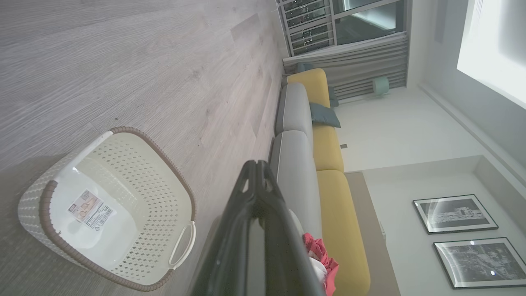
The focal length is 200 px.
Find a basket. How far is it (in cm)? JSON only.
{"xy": [141, 177], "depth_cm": 49.2}
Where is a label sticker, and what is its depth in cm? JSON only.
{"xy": [89, 209], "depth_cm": 41.8}
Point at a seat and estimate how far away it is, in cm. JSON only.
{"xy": [294, 172], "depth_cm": 155.5}
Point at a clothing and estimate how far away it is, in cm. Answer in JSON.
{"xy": [318, 253], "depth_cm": 72.8}
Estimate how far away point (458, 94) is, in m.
3.198
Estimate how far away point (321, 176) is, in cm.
227.5
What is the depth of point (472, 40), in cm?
269.4
